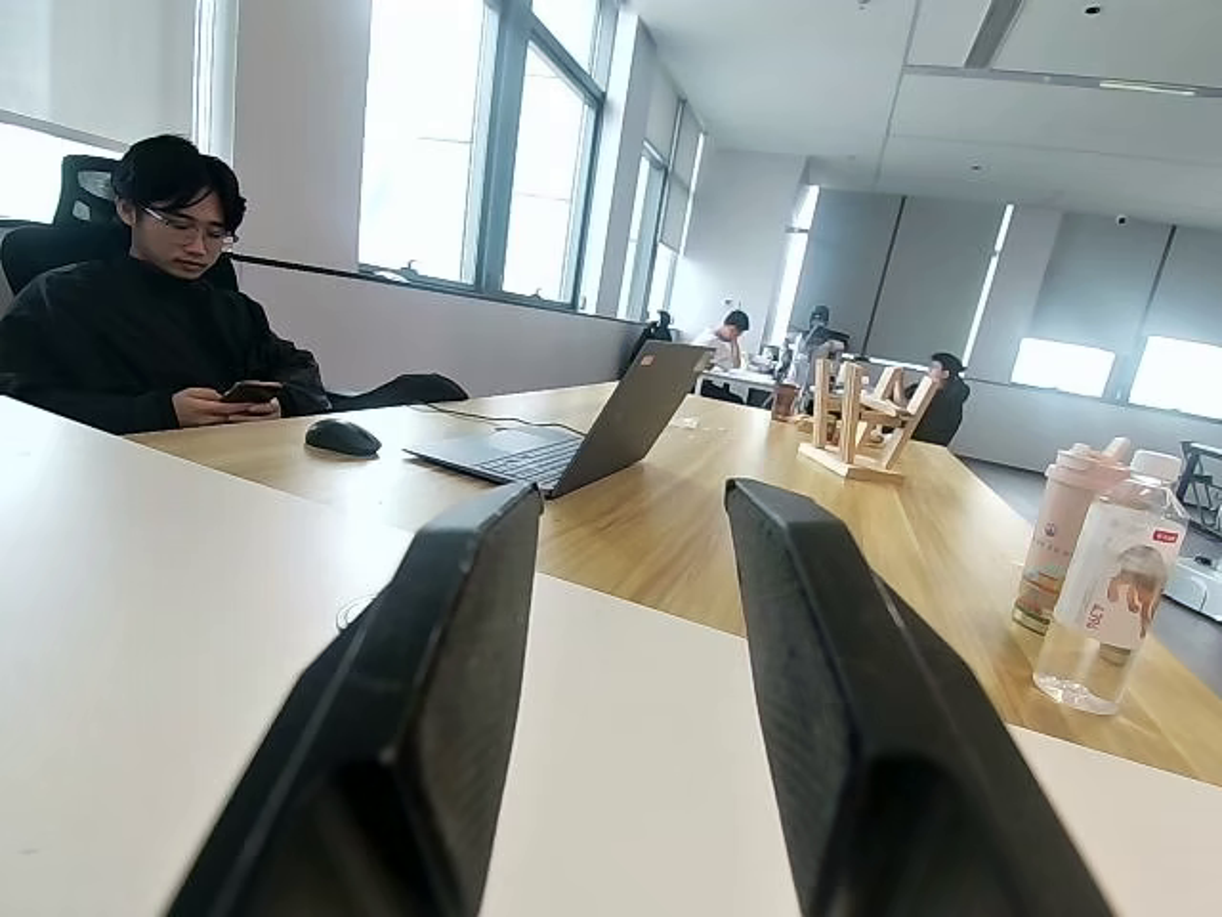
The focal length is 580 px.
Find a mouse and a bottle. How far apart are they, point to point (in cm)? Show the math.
Mouse: at (342, 440), depth: about 70.2 cm
Bottle: at (1098, 602), depth: about 40.8 cm
Gap in the image plane: about 68.5 cm
Depth gap = 70.2 - 40.8 = 29.4 cm
Straight-line distance = sqrt(gap in the image plane^2 + depth gap^2) = sqrt(68.5^2 + 29.4^2) = 74.5 cm
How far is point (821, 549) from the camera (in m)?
0.07
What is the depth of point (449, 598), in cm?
6.4
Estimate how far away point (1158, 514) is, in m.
0.39
